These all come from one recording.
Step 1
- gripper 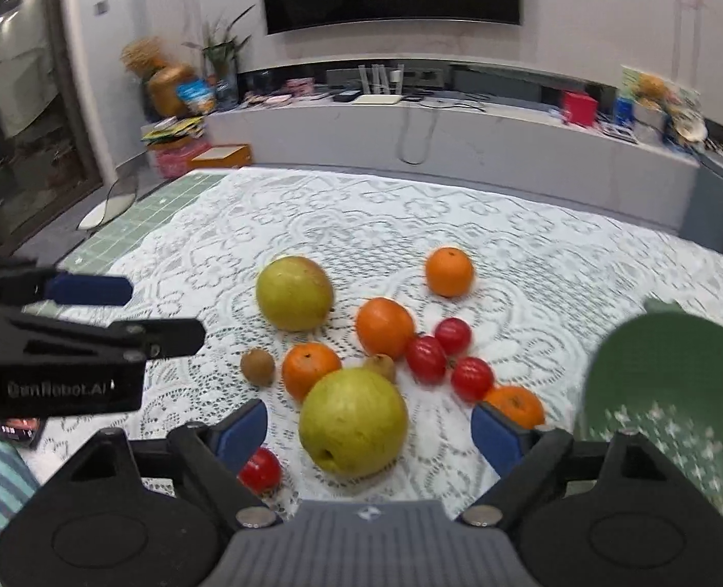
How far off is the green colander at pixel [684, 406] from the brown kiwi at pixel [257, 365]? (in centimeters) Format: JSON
{"estimate_cm": 33.1}
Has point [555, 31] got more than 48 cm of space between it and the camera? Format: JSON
{"estimate": true}
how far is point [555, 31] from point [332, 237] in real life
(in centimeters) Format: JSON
{"estimate_cm": 150.1}
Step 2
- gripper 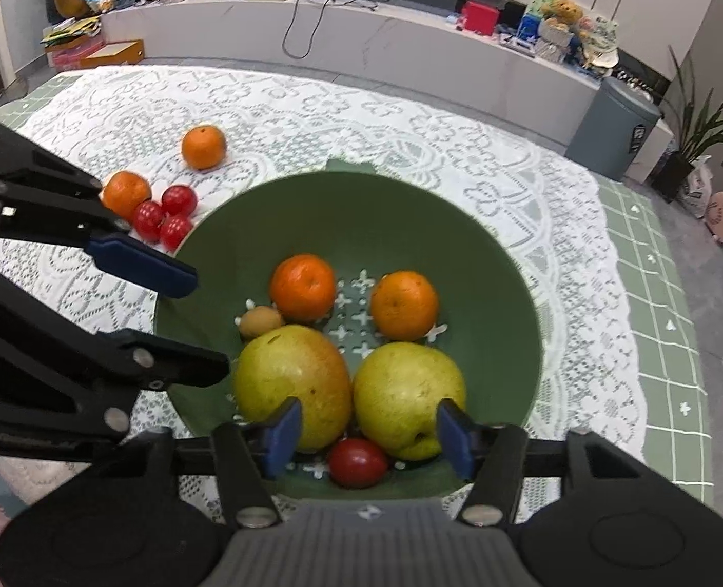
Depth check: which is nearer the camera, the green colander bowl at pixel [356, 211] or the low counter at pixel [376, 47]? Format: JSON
{"estimate": "green colander bowl"}
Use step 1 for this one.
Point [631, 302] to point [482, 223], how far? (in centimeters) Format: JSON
{"estimate_cm": 20.1}
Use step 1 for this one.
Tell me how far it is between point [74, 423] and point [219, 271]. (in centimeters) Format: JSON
{"estimate_cm": 22.9}
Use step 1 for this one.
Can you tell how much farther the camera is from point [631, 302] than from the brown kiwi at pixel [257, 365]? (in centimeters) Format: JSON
{"estimate_cm": 4.3}
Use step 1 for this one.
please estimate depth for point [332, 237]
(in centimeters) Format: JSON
{"estimate_cm": 44.4}
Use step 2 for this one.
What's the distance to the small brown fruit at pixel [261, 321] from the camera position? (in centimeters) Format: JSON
{"estimate_cm": 22.3}
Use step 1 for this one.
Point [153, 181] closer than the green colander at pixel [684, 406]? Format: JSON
{"estimate": false}
